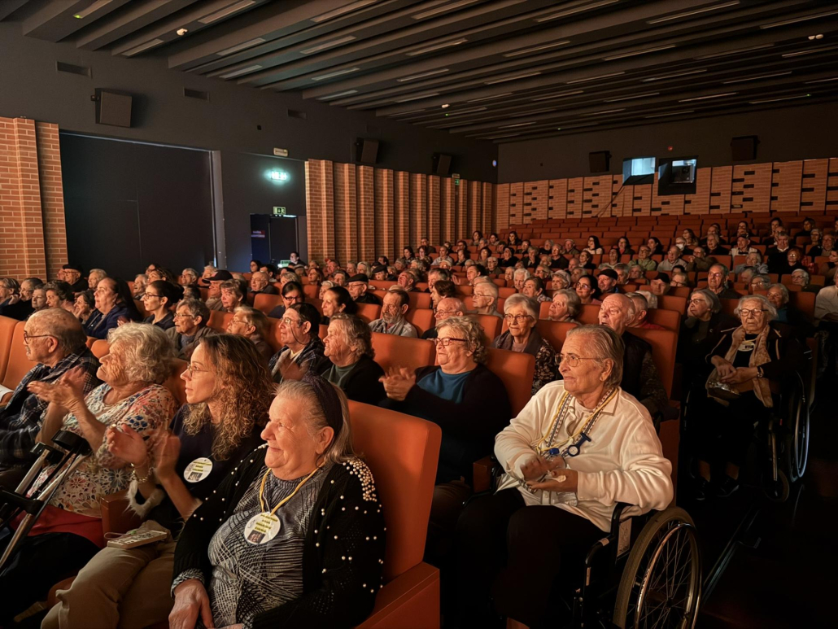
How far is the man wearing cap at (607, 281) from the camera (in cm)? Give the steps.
Endpoints: (607, 268), (607, 294)
Actual size ≈ 26.9 cm
Size in pixels = 294 − 268 = 26 px
Focal length ≈ 570 px
Depth = focal length × actual size / size in pixels = 570 × 26.9 / 26 = 589.7 cm
